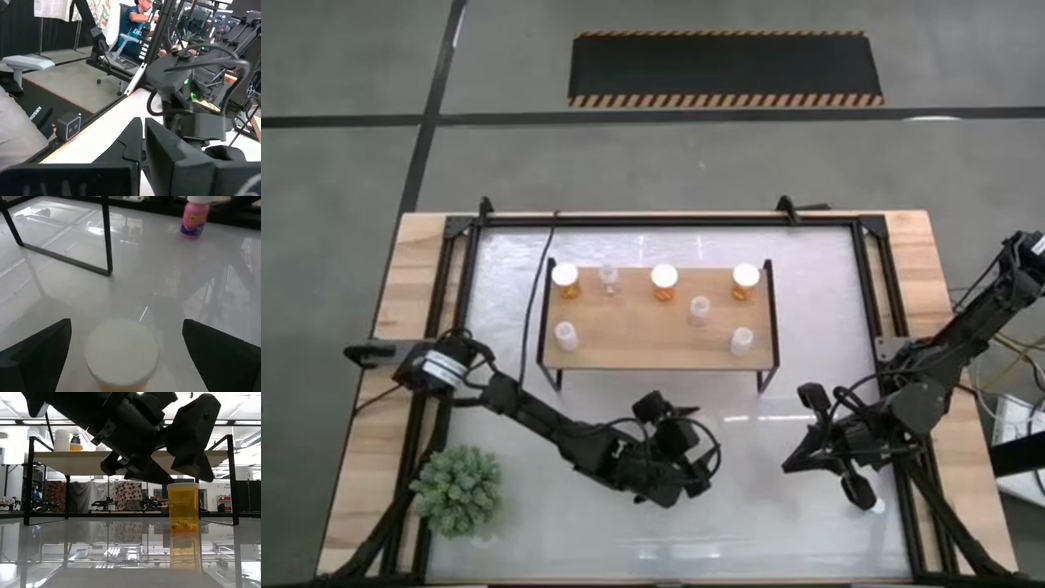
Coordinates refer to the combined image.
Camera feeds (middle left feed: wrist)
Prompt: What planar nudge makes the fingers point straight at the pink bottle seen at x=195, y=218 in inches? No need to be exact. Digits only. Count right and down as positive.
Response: (5, -3)

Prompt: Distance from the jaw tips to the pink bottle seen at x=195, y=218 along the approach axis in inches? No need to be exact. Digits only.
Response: 9

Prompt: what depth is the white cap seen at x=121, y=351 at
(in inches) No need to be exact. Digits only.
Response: 4

